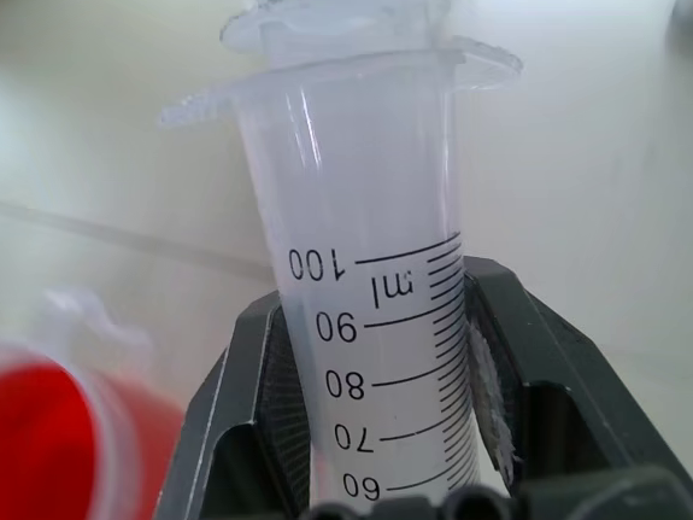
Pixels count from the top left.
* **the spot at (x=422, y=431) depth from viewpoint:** 79 mm
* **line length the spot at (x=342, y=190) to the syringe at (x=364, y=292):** 16 mm
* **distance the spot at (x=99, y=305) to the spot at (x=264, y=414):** 203 mm
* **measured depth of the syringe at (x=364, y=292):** 72 mm
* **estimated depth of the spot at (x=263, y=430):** 60 mm
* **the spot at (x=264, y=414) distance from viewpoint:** 61 mm
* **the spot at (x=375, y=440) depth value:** 78 mm
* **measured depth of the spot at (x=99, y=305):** 231 mm
